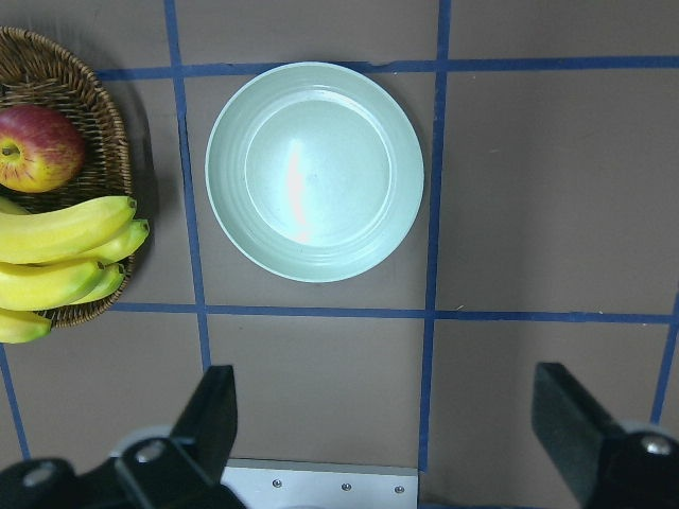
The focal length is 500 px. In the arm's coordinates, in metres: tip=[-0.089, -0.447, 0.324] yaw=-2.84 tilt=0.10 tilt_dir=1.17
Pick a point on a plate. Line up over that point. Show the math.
Plate: pixel (314, 174)
Spot straight below the gripper: (390, 199)
Gap right in the picture ~ -0.072 m
Gap up in the picture ~ 0.022 m
Picture right, in the arm's axes = (cos(yaw), sin(yaw)) = (cos(-2.84), sin(-2.84)) = (-0.955, -0.297)
Picture up, in the arm's axes = (-sin(yaw), cos(yaw)) = (0.297, -0.955)
Move = gap right * picture right + gap up * picture up = -0.072 * (-0.955, -0.297) + 0.022 * (0.297, -0.955) = (0.075, 0.000) m
New position = tip + move = (-0.089, -0.447) + (0.075, 0.000) = (-0.014, -0.447) m
Length of the move = sqrt(0.075**2 + 0.000**2) = 0.075 m
Lined up to begin with (within 0.02 m)? 0.075 >= 0.02, so no
